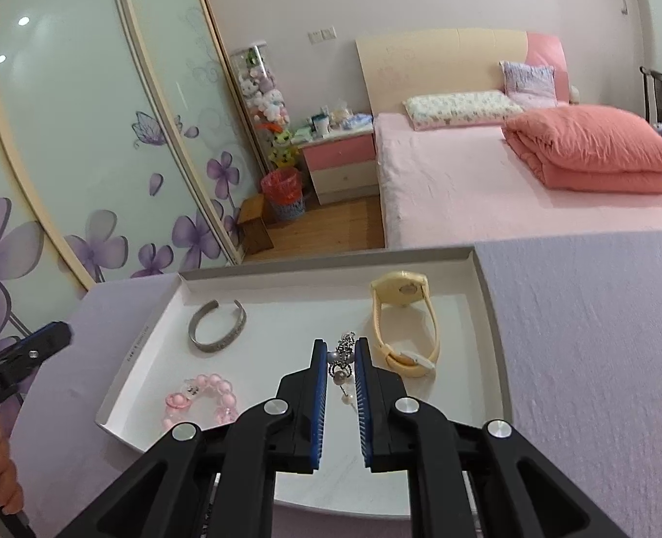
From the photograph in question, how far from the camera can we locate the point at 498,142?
1.156m

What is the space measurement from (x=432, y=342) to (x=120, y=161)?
1265mm

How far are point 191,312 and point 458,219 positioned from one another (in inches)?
29.95

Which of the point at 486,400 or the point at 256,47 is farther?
the point at 256,47

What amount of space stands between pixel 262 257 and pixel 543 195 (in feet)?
4.789

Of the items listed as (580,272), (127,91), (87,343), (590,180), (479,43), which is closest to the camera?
(580,272)

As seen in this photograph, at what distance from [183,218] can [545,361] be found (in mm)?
1475

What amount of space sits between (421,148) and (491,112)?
20.99 inches

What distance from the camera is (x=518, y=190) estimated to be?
33.84 inches

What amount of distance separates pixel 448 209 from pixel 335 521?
0.886 m

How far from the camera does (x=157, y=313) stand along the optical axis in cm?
29.5

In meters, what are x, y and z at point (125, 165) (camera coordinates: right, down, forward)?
(-0.837, -0.422, 0.958)

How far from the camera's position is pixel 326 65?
5.467ft

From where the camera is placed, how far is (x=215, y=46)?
152.3 centimetres

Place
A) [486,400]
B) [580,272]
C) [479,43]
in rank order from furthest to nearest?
[479,43] > [580,272] > [486,400]

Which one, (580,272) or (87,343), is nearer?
(580,272)

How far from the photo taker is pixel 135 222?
39.85 inches

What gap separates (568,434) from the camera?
12.8 centimetres

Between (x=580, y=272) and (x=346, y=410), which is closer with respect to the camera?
(x=346, y=410)

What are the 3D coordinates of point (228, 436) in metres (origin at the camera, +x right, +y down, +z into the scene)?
(-0.027, 0.043, 0.065)

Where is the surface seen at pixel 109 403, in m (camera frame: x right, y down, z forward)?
(-0.214, 0.127, 0.208)

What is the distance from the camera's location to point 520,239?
275mm

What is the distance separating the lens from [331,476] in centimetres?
16.0
